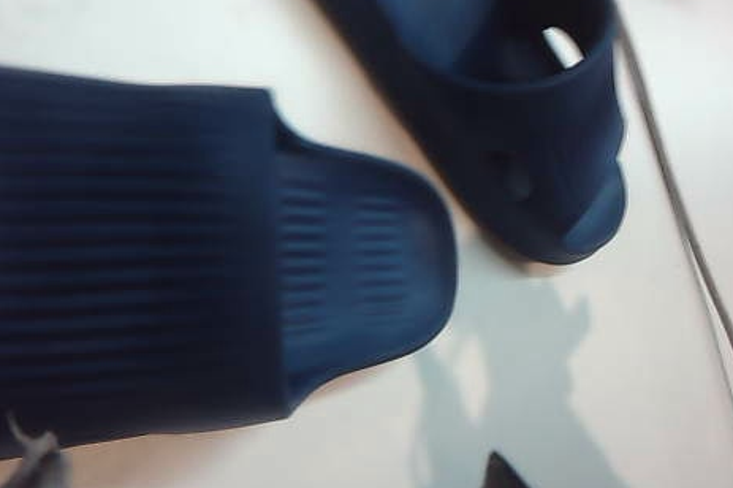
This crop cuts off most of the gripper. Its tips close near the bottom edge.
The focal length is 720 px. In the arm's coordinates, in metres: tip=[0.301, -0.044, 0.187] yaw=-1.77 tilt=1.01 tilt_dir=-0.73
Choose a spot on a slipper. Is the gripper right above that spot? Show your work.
Slipper: at (98, 260)
Going straight down, the gripper lands at: (6, 445)
Offset right in the image ≈ 0.006 m
Offset up in the image ≈ 0.044 m
Image right, in the arm's axes = (cos(yaw), sin(yaw)) = (cos(-1.77), sin(-1.77)) = (-0.198, -0.980)
Image up, in the arm's axes = (-sin(yaw), cos(yaw)) = (0.980, -0.198)
Move = offset right × image right + offset up × image up = 0.006 × (-0.198, -0.980) + 0.044 × (0.980, -0.198) = (0.042, -0.015) m
New position = tip + move = (0.301, -0.044) + (0.042, -0.015) = (0.343, -0.059) m
Distance to move = √(0.042² + (-0.015)²) = 0.045 m
Lined up (within 0.02 m)? 0.045 ≥ 0.02, so no
